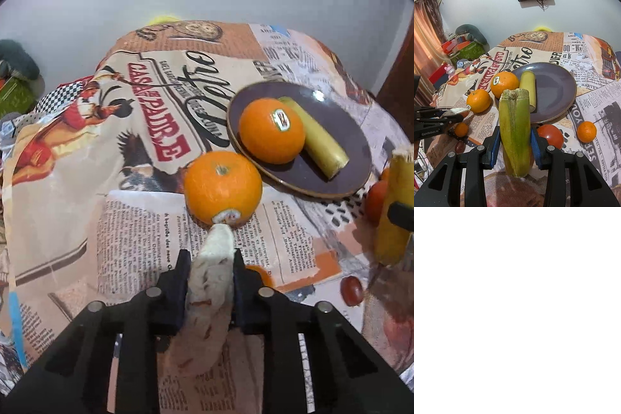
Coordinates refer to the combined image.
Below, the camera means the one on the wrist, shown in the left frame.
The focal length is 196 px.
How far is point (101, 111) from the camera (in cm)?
19.9
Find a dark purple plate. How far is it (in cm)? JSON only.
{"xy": [344, 143], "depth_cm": 20.9}
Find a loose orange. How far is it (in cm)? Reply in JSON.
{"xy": [223, 188], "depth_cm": 13.6}
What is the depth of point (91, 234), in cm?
15.5
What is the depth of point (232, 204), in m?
0.136
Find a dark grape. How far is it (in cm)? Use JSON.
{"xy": [351, 290], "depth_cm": 12.2}
